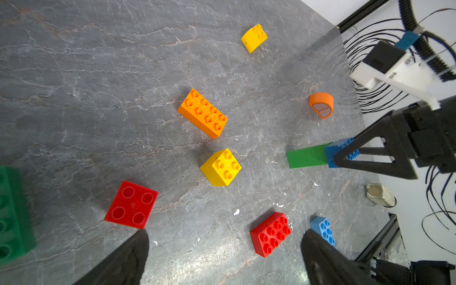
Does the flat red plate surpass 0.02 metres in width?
yes
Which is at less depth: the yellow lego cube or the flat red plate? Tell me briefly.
The flat red plate is closer to the camera.
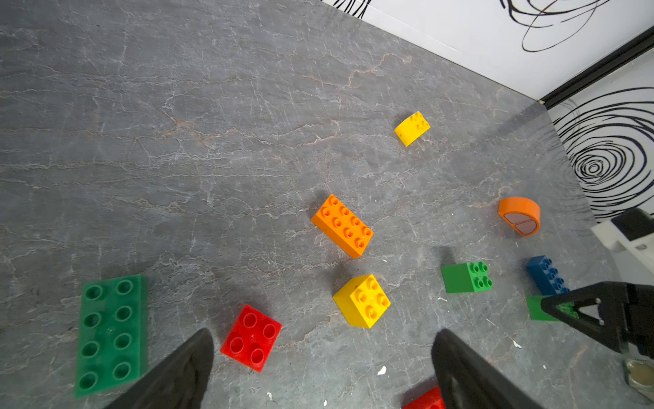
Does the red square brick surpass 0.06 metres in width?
no
